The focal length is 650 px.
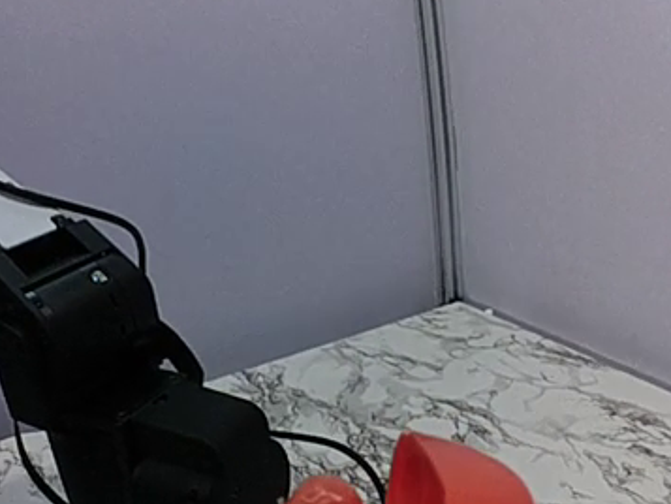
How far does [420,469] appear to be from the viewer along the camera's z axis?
7.8cm

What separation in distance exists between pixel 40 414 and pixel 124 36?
592 mm

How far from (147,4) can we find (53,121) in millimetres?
185

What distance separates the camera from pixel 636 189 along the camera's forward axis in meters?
0.684

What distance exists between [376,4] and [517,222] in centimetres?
37.3

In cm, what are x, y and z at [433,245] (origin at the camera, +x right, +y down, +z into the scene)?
(15.6, -1.1, 102.7)

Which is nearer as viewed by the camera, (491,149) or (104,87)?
(104,87)

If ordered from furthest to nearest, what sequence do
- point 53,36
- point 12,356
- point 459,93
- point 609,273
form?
point 459,93, point 609,273, point 53,36, point 12,356

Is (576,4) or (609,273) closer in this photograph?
(576,4)

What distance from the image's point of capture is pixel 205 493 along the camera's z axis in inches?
9.96

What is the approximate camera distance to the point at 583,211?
0.766 meters

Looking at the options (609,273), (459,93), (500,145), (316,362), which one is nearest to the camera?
(609,273)

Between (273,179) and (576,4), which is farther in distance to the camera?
(273,179)

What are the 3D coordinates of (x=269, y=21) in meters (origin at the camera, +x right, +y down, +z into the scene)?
(-0.085, -0.308, 0.827)

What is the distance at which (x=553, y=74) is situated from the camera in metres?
0.761

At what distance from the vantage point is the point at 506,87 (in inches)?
33.24

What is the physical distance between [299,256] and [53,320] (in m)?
0.656

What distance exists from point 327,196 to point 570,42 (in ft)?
1.294

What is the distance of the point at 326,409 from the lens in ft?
2.312

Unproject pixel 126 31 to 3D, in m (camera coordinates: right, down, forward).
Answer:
(-0.252, -0.274, 0.737)

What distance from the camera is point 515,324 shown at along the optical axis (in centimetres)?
86.8

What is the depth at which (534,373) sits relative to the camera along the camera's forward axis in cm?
72.9

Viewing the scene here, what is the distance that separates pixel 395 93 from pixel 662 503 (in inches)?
26.56
